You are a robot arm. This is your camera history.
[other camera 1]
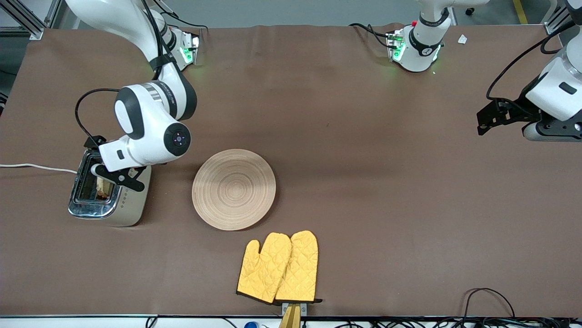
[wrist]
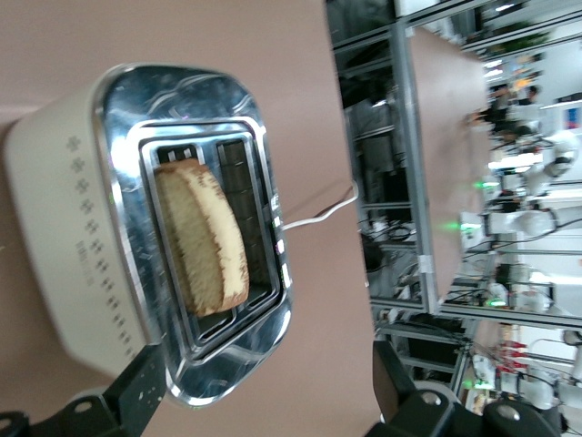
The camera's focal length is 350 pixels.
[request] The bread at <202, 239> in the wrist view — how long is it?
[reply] I make the bread at <202, 239> in the wrist view about 3.9 inches.
